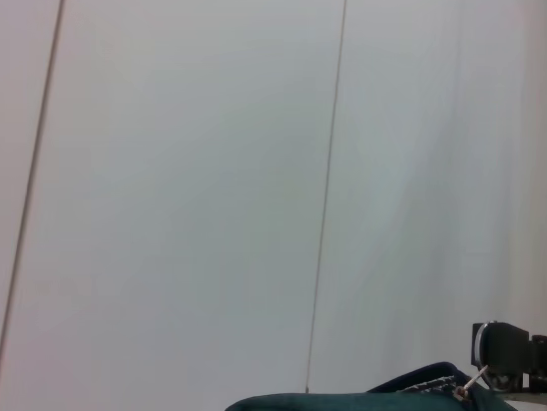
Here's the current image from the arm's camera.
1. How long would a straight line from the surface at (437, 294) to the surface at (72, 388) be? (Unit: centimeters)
About 66.4 cm apart.
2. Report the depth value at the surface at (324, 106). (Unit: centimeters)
Close to 72.0 cm.
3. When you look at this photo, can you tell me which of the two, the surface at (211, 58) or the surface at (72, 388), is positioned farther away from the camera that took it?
Probably the surface at (211, 58).
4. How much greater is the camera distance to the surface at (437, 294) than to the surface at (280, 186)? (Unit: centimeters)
32.5 cm behind.
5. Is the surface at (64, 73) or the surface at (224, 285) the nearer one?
It's the surface at (64, 73).
